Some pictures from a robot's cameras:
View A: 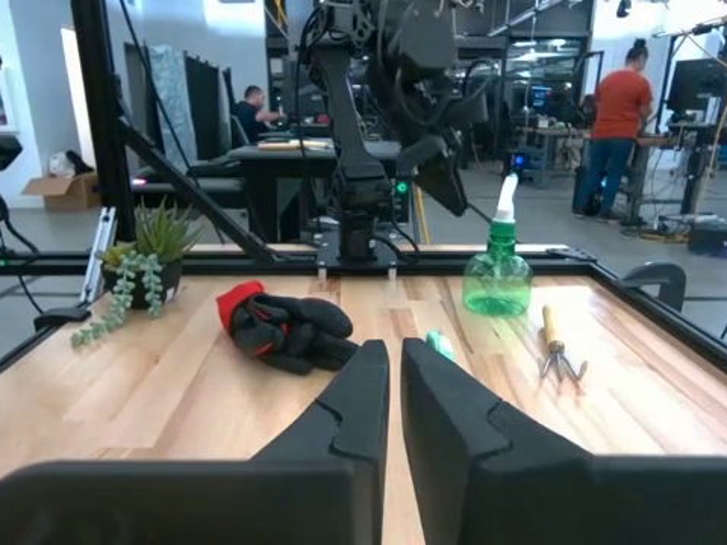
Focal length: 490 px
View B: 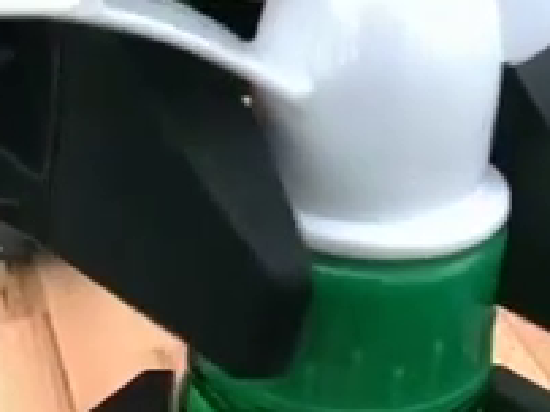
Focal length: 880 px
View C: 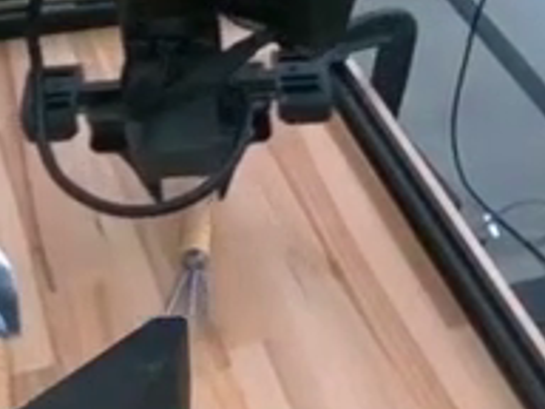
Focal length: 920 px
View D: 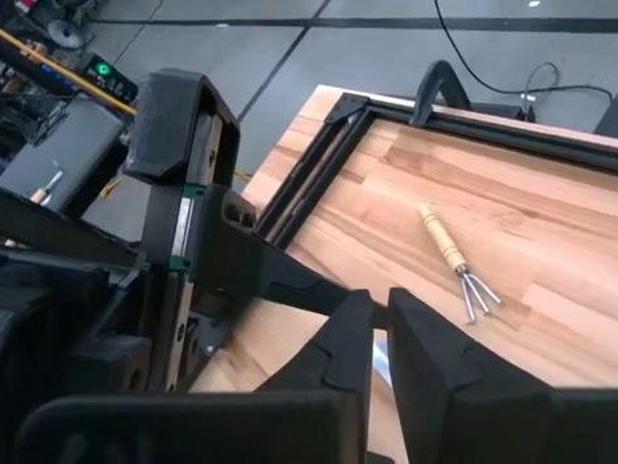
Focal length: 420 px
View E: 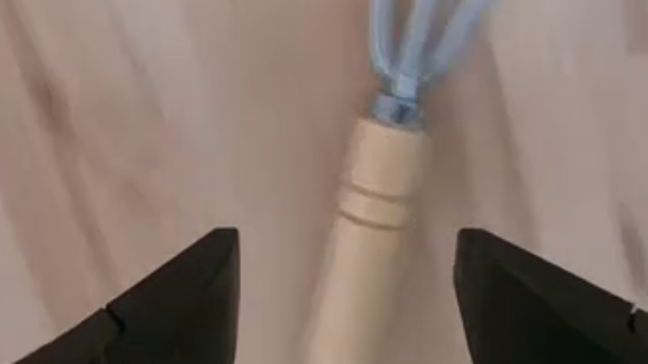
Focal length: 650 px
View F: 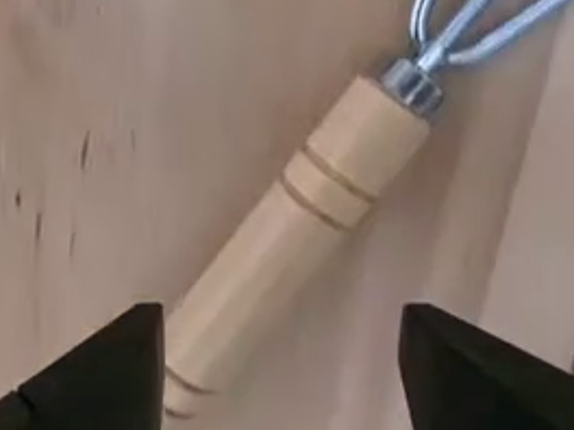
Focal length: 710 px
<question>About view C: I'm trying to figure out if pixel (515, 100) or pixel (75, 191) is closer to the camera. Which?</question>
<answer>Pixel (75, 191)</answer>
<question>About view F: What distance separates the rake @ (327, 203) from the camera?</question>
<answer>12.8 centimetres</answer>
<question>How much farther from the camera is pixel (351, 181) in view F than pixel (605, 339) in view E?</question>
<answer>5.8 centimetres</answer>
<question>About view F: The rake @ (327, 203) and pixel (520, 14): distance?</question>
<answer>4.8 centimetres</answer>
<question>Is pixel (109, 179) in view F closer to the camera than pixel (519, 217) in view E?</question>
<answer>Yep</answer>
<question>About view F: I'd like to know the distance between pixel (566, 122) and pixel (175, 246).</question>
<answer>8.0 centimetres</answer>
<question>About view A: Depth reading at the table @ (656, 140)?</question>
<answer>422.4 centimetres</answer>
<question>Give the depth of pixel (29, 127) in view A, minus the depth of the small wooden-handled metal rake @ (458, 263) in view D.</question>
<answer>469.7 centimetres</answer>
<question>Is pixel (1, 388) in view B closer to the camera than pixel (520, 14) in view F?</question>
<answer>Nope</answer>
